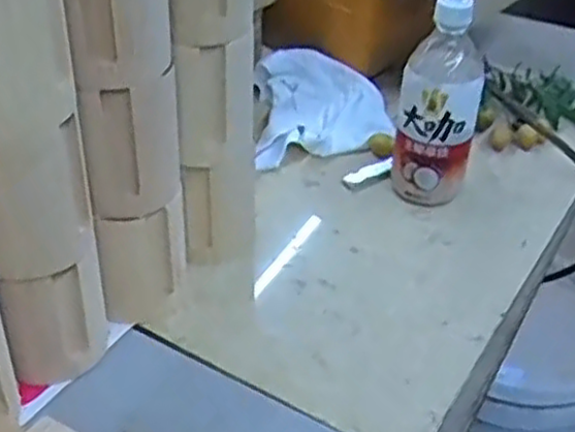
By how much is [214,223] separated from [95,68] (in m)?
0.190

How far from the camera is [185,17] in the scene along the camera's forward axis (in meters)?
0.512

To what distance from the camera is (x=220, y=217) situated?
0.624m

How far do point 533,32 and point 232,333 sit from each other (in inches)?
25.37

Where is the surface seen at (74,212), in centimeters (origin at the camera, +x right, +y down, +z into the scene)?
(-13.2, -0.2, 48.2)

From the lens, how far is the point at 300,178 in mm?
750

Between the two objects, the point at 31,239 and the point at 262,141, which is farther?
the point at 262,141

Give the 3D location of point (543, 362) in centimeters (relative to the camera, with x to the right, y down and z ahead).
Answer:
(31.7, 18.1, 96.5)

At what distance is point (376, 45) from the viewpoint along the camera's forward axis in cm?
84.3

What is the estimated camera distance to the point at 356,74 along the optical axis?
0.869 metres

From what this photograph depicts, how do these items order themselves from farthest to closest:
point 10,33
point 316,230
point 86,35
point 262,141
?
point 262,141, point 316,230, point 86,35, point 10,33

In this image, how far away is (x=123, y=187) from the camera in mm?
525

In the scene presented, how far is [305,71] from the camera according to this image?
851mm

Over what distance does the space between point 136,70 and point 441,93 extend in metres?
0.277

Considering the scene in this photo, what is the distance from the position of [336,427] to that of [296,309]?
117 mm

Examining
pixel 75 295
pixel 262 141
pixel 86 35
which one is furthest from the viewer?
pixel 262 141

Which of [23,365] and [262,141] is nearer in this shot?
[23,365]

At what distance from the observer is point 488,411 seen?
100.5 centimetres

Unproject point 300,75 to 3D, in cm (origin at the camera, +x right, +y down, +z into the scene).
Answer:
(1.5, -15.3, 85.3)

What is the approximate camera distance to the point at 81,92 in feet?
1.560

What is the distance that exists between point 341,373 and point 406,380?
0.154ft

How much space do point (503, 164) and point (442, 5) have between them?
19.9cm

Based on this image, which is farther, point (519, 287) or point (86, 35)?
point (519, 287)
